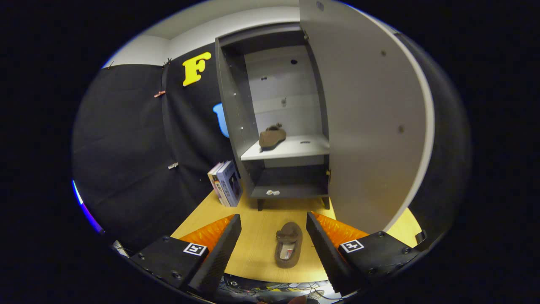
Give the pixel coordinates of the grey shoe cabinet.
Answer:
(236, 109)

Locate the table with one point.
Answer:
(261, 228)

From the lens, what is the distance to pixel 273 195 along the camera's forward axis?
0.669 feet
